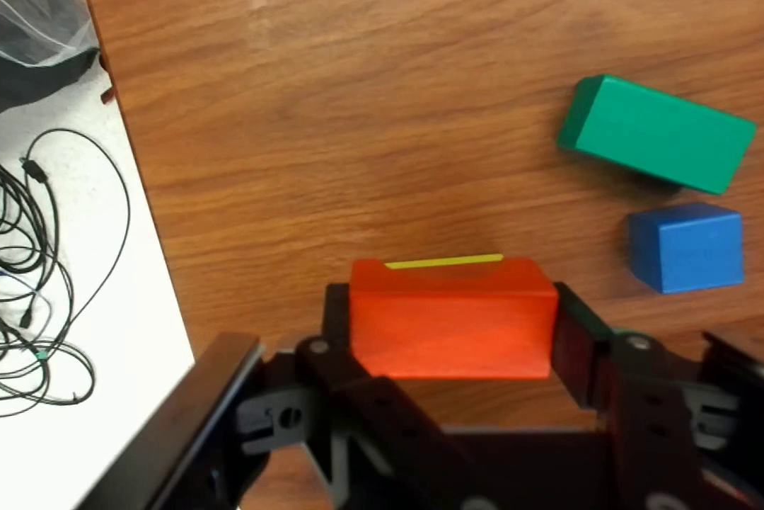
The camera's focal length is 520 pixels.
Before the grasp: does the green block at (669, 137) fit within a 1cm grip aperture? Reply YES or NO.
NO

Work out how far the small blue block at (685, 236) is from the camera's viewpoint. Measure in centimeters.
20.4cm

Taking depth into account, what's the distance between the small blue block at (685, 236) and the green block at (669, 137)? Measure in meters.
0.039m

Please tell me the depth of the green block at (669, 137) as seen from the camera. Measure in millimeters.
196mm

